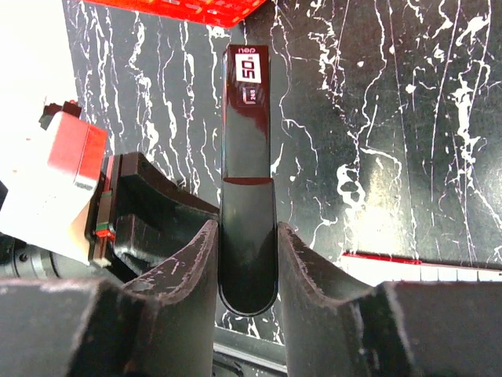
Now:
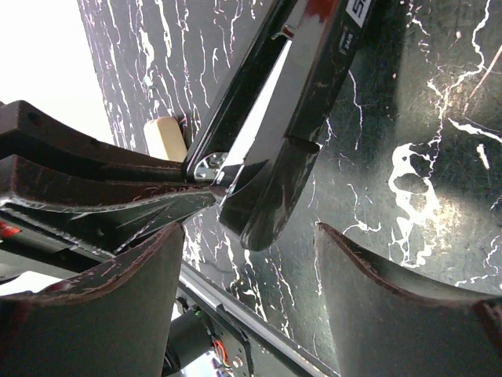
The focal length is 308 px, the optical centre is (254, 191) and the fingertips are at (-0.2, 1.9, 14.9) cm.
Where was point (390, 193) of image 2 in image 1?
[339, 196]
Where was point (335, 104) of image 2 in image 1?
[300, 152]
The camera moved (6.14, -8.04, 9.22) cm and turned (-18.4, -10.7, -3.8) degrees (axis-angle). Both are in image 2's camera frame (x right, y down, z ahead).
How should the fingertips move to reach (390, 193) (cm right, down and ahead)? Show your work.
In image 1: (339, 196)
Lens distortion: small
Corrected for the turn = (339, 196) rotated by (18.4, 10.7, 3.8) degrees = (414, 99)
Shift in y = 99 - 193 = -94 px
Pixels from centre = 99 - 191 = -92 px
Depth = (focal length × move down - pixels from centre × move ahead) / shift = (308 × (-8.04) - (-92) × 9.22) / (-94) = (-2476.32 - (-848.24)) / (-94) = -1628.08 / (-94) = 17.3 cm
Right of the camera = (x - centre x) × depth / focal length = (390 - 254) × 17.3 / 308 = 7.6 cm
Down from the camera = (y - centre y) × depth / focal length = (193 - 191) × 17.3 / 308 = 0.1 cm
From the fingertips = (right, down, depth) - fingertips = (7.6, 0.1, 17.3) - (-0.2, 1.9, 14.9) = (7.8, -1.8, 2.4) cm
Between the fingers? no
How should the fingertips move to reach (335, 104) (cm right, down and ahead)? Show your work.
In image 1: (300, 152)
Lens distortion: small
Corrected for the turn = (300, 152) rotated by (18.4, 10.7, 3.8) degrees = (376, 44)
Shift in y = 44 - 104 = -60 px
Pixels from centre = 44 - 191 = -147 px
Depth = (focal length × move down - pixels from centre × move ahead) / shift = (308 × (-8.04) - (-147) × 9.22) / (-60) = (-2476.32 - (-1355.34)) / (-60) = -1120.98 / (-60) = 18.7 cm
Right of the camera = (x - centre x) × depth / focal length = (335 - 254) × 18.7 / 308 = 4.9 cm
Down from the camera = (y - centre y) × depth / focal length = (104 - 191) × 18.7 / 308 = -5.3 cm
From the fingertips = (right, down, depth) - fingertips = (4.9, -5.3, 18.7) - (-0.2, 1.9, 14.9) = (5.1, -7.2, 3.8) cm
Between the fingers? no
